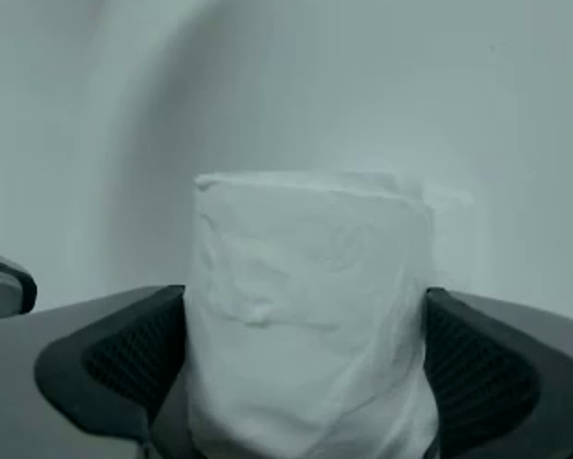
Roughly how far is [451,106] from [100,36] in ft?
3.51

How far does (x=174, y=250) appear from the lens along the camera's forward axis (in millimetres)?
305

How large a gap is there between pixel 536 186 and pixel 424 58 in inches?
3.39

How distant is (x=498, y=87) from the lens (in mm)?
100

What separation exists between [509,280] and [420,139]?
0.08 metres

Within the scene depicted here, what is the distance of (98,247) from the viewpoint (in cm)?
54.5

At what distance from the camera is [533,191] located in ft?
0.32

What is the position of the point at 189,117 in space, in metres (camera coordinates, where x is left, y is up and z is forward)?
(0.107, 0.116, 0.275)

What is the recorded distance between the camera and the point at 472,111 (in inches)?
4.33

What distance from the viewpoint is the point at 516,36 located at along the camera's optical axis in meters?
0.09

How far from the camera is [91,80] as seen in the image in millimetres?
693

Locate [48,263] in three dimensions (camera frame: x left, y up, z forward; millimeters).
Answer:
(836, -170, 859)

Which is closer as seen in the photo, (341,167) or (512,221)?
(512,221)

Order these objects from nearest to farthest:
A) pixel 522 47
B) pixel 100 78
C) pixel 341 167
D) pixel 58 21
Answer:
pixel 522 47 → pixel 341 167 → pixel 100 78 → pixel 58 21

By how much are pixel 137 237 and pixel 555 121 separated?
44.6 cm

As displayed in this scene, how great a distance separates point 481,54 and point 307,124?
11.2cm

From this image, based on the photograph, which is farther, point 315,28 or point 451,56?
point 315,28

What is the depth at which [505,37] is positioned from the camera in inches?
3.59

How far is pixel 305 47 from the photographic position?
170 millimetres

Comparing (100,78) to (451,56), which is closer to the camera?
(451,56)

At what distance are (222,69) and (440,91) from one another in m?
0.20

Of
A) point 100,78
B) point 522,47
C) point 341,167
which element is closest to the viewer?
point 522,47

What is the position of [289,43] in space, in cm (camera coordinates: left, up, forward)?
(-0.1, 13.9, 17.9)
